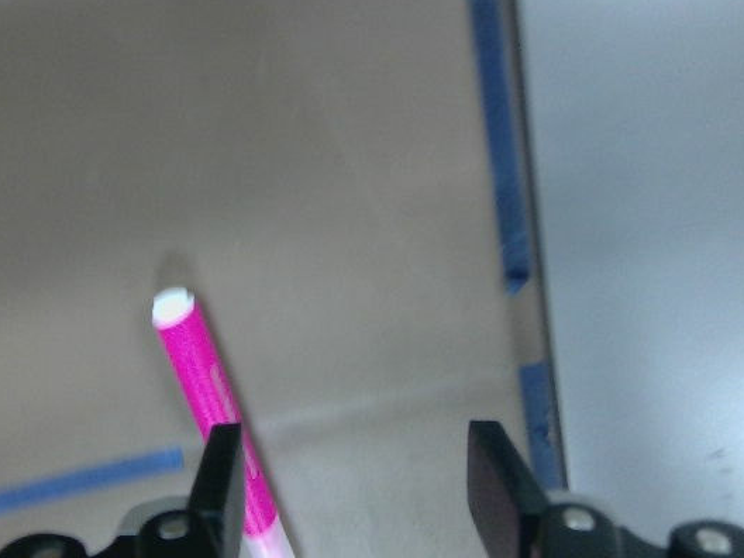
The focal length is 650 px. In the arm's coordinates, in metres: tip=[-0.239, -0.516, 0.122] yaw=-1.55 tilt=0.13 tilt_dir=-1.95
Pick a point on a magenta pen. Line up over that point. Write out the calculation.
Magenta pen: at (179, 324)
Where the gripper would land: (302, 316)
Gap right in the image ≈ -0.050 m
Gap up in the image ≈ 0.001 m
Image right, in the arm's axes = (cos(yaw), sin(yaw)) = (cos(-1.55), sin(-1.55)) = (0.021, -1.000)
Image up, in the arm's axes = (-sin(yaw), cos(yaw)) = (1.000, 0.021)
Move = gap right × image right + gap up × image up = -0.050 × (0.021, -1.000) + 0.001 × (1.000, 0.021) = (0.000, 0.050) m
New position = tip + move = (-0.239, -0.516) + (0.000, 0.050) = (-0.239, -0.466) m
Distance to move = √(0.000² + 0.050²) = 0.050 m
Lined up already (within 0.02 m)? 0.050 ≥ 0.02, so no
